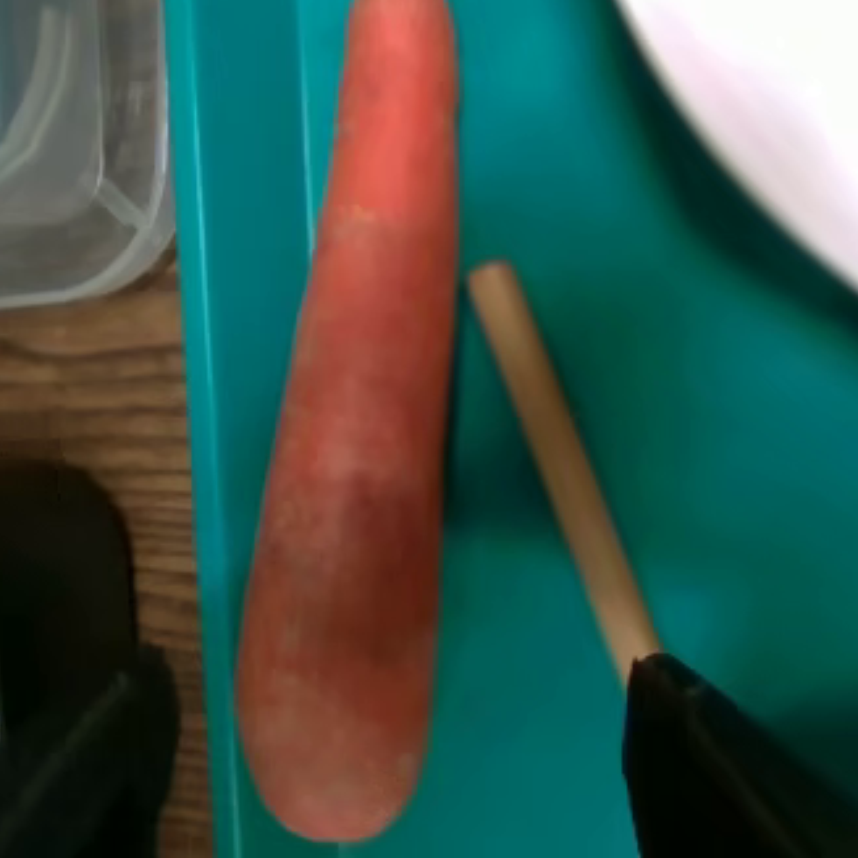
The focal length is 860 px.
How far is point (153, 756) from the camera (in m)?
0.088
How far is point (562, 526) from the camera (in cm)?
12.8
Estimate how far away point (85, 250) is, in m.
0.142
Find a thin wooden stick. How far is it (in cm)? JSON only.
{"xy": [497, 295], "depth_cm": 12.7}
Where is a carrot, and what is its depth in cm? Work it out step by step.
Position in the image: (339, 599)
Opposite edges: (290, 372), (447, 388)
Span in pixels = √((447 - 290)² + (388 - 372)²) = 158 px
Real span ≈ 2.2 cm
Distance from the camera = focal length × real span / span in pixels = 860 × 2.2 / 158 = 12.0 cm
